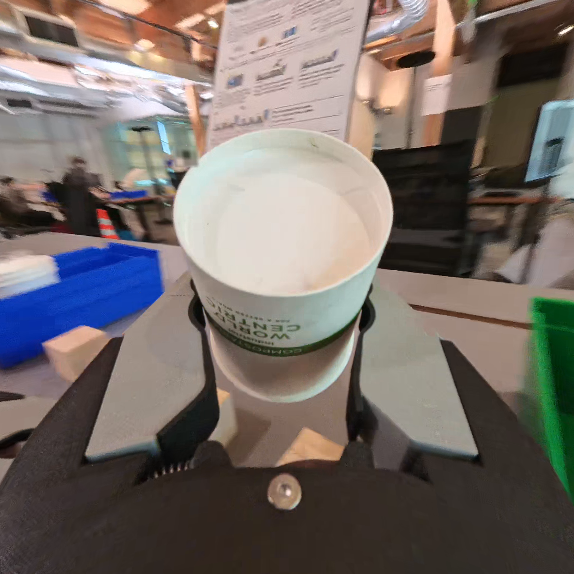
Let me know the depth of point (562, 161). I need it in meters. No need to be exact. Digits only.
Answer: 1.36
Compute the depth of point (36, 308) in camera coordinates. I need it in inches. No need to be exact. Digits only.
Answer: 16
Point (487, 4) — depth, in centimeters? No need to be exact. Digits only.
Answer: 511
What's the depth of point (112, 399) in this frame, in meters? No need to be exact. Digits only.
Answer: 0.07
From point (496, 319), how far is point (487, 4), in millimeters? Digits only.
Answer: 7469
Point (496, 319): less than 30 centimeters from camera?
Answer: No.
